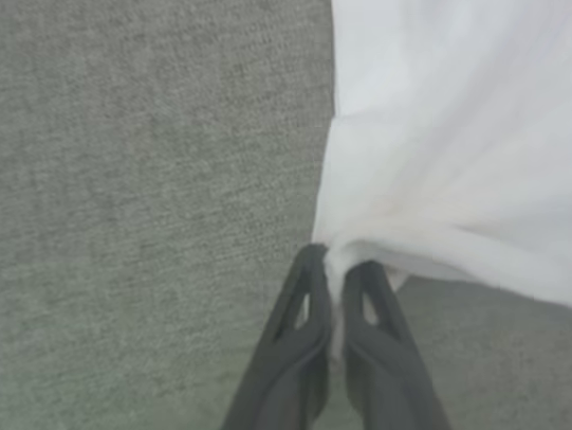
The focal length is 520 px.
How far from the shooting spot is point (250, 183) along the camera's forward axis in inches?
4.91

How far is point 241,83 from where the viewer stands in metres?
0.13

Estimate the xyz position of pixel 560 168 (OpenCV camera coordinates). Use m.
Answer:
(0.062, -0.011, 0.111)

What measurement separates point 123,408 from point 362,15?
0.356ft

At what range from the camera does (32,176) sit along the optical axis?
13.5cm

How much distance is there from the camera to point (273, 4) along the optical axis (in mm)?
133

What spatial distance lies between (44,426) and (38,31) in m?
0.10

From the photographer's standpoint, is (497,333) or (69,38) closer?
(497,333)

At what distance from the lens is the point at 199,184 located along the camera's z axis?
127 mm

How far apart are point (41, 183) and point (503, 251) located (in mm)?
111

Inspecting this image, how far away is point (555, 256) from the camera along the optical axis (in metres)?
0.11

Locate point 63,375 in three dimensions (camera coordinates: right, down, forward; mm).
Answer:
(-50, 37, 125)

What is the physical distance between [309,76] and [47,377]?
3.66 inches

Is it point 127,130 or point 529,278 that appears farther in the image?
point 127,130

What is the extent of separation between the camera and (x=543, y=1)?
118mm

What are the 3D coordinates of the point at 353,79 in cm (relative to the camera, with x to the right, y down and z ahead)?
(1.6, -3.3, 12.5)

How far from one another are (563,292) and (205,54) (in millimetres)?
104

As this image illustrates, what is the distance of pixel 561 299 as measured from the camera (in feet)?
0.37

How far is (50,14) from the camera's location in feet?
0.47

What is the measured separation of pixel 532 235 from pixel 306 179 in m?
0.05

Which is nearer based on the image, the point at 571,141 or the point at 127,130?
the point at 571,141
